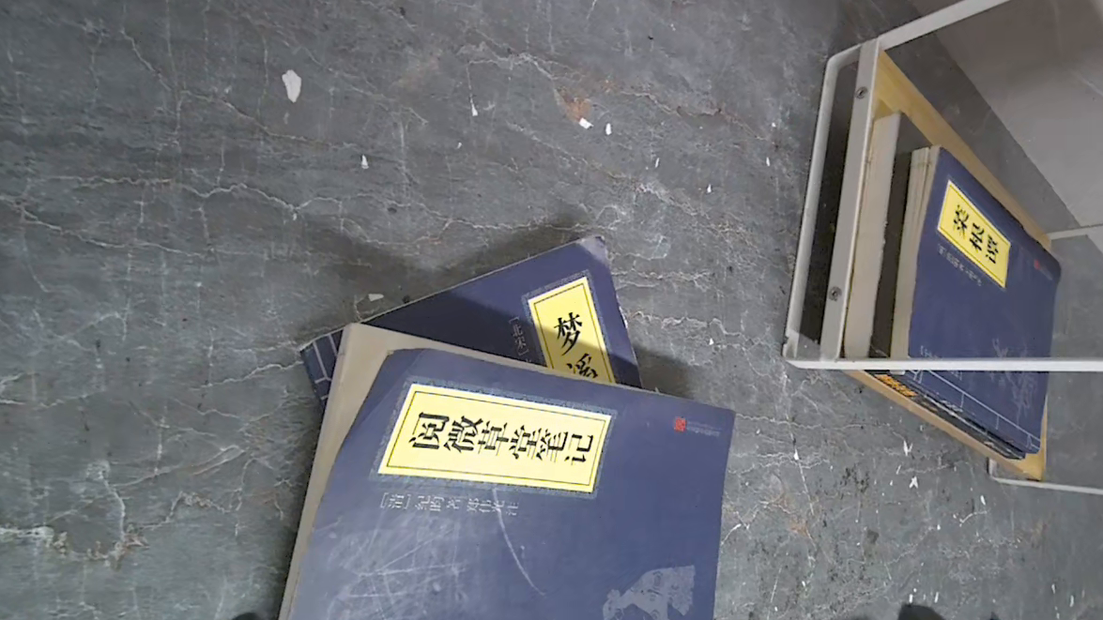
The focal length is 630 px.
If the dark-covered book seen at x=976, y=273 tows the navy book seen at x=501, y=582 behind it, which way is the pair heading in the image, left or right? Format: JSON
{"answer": "right"}
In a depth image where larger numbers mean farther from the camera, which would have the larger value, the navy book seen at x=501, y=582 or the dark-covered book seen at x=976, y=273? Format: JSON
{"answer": "the dark-covered book"}
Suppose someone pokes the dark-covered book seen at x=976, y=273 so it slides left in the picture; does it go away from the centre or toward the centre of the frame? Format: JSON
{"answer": "toward the centre"}
